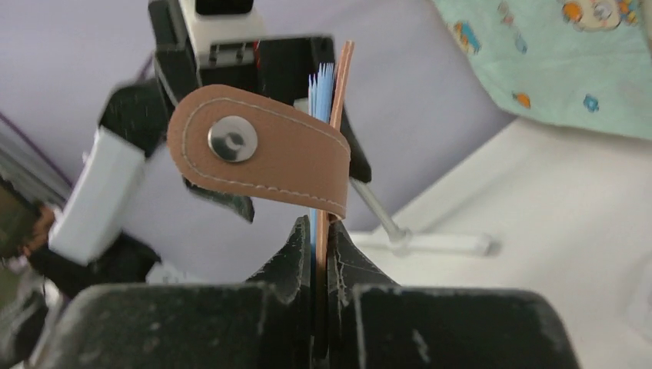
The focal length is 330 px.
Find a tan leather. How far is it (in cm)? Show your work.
Location: (295, 171)
Opposite edges: (251, 195), (272, 100)
Size in the image = √((272 − 251)² + (195 − 100)²) = 97 px
Real size ≈ 2.5 cm
Depth = focal length × real size ÷ size in the image = 330 × 2.5 ÷ 97 = 8.5 cm
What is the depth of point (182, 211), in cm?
73.8
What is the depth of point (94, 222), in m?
0.377
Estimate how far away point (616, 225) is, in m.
0.433
